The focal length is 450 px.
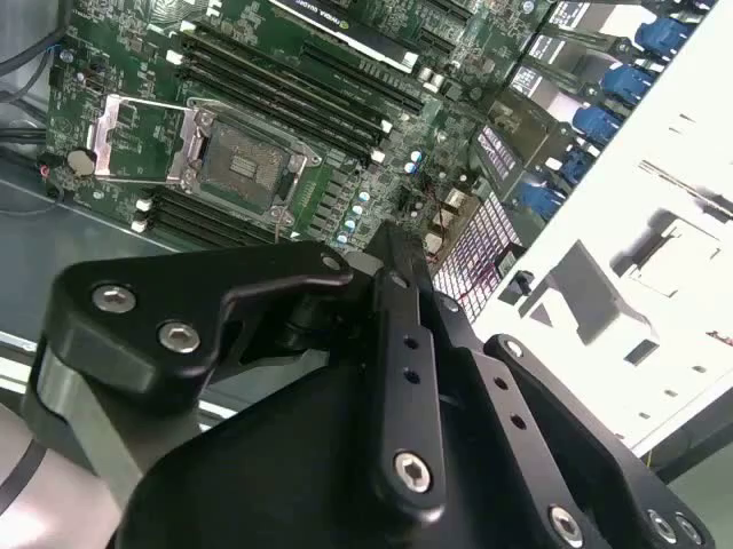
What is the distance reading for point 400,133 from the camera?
1.063 feet

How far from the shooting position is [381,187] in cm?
35.1

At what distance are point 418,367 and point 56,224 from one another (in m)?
0.36

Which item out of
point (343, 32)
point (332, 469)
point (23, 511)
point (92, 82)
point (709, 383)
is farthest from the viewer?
point (709, 383)

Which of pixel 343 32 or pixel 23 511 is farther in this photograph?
pixel 23 511

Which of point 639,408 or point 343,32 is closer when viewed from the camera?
point 343,32

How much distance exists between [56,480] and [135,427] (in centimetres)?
42.9

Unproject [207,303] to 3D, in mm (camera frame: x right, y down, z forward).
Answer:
(-28, 6, 80)

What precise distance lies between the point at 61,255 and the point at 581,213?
13.17 inches

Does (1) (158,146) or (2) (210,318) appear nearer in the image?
(2) (210,318)

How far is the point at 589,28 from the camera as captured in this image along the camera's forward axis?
0.29 metres

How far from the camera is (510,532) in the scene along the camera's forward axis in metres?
0.07

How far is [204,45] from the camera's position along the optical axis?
0.977 feet

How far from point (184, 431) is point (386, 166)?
0.30 meters

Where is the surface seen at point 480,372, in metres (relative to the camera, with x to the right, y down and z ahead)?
(0.024, 0.020, 0.092)

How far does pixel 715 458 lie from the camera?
1727mm

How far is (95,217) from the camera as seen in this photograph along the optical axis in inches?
14.44

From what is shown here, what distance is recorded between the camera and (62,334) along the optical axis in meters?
0.07

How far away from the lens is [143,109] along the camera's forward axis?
32.6 centimetres

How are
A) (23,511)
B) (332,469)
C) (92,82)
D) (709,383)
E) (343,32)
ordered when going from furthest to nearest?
(709,383) → (23,511) → (92,82) → (343,32) → (332,469)

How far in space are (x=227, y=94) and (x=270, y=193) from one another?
7.7cm

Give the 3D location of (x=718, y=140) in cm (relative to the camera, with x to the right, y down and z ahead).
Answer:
(26.4, -9.9, 33.4)

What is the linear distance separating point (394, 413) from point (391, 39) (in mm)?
220
